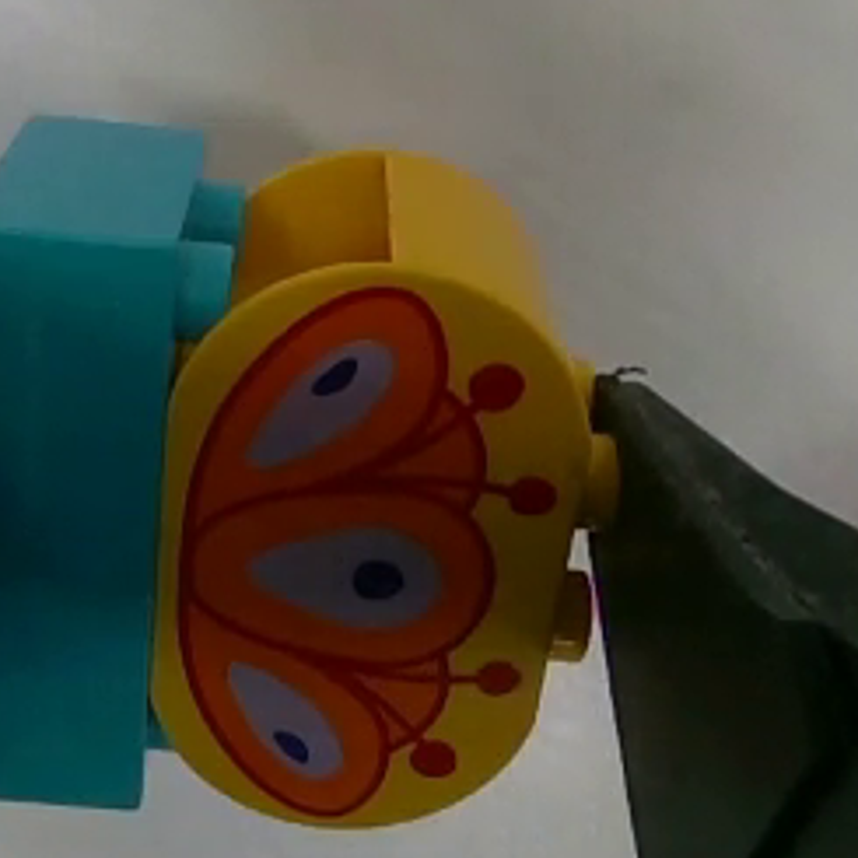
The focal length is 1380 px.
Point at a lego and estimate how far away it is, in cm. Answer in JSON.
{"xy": [99, 236], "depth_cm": 11.6}
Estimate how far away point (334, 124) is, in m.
0.188
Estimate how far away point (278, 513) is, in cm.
12.5
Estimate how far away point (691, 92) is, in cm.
19.1
